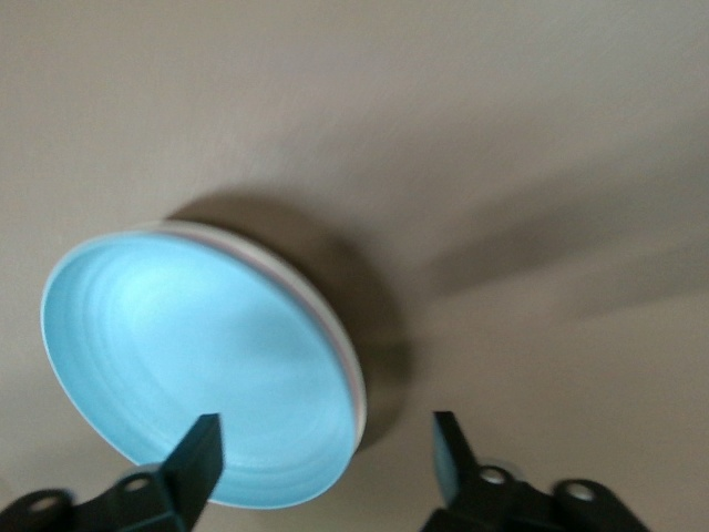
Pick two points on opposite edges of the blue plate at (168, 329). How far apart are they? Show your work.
True size ≈ 18.2 cm
Edge pixels: (48, 282), (360, 434)
Apparent size = √((360 - 48)² + (434 - 282)²) = 347 px
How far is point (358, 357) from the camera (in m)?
0.249
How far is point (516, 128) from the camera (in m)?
0.176
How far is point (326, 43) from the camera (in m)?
0.186
